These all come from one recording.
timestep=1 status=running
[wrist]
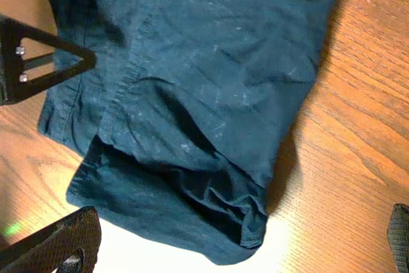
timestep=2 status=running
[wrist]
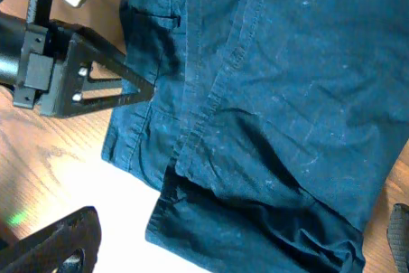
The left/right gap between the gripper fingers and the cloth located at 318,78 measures 6.9 cm right.
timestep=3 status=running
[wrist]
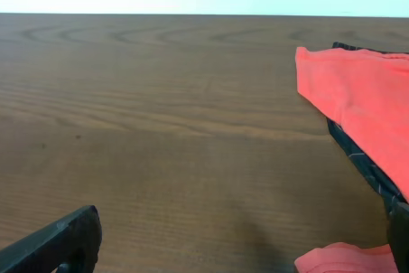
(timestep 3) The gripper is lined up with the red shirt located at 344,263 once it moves 7.3 cm right and 10.7 cm down.
